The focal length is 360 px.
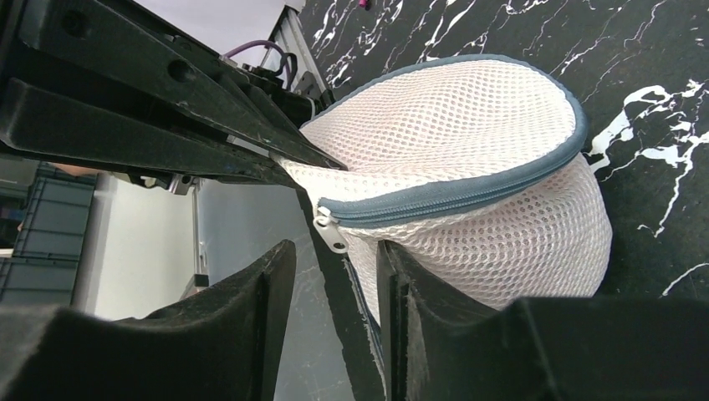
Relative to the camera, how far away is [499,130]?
0.159 metres

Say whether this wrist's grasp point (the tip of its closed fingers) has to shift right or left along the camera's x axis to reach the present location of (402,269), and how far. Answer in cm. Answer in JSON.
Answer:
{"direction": "right", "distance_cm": 2.2}

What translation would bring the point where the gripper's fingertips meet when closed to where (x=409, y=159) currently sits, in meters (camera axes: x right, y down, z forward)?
(0.032, -0.037, 0.007)

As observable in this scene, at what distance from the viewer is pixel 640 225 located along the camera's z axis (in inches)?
8.15

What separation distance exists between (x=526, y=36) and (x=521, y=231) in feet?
0.699

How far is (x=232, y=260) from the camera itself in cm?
69.5

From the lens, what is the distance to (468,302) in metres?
0.080

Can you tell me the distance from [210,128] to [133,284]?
2467 millimetres

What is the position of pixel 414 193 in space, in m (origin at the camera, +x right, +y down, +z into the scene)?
(0.021, -0.004, 0.128)

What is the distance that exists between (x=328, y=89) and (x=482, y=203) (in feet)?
1.433

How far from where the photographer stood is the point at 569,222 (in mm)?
157

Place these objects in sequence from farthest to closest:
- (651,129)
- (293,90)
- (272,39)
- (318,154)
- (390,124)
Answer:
1. (272,39)
2. (293,90)
3. (651,129)
4. (390,124)
5. (318,154)

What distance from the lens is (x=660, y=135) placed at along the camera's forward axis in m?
0.207

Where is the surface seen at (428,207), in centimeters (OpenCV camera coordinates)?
(2.6, 0.1, 12.7)

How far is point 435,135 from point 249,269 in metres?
0.105

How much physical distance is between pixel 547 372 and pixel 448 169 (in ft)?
0.361

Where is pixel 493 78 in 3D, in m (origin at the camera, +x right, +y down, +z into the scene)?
(0.072, -0.065, 0.188)

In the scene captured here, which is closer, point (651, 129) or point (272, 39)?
point (651, 129)

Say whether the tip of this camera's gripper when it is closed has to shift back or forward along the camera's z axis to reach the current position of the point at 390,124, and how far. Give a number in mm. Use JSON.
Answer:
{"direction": "forward", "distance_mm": 32}

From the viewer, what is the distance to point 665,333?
0.033 meters

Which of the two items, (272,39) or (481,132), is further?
(272,39)

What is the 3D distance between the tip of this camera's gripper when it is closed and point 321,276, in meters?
0.309

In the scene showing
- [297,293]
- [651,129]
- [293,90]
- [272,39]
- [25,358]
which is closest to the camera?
[25,358]

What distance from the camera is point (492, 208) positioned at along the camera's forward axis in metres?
0.137

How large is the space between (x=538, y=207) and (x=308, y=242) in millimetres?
366

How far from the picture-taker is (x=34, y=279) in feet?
6.785

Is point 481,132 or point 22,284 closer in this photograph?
point 481,132
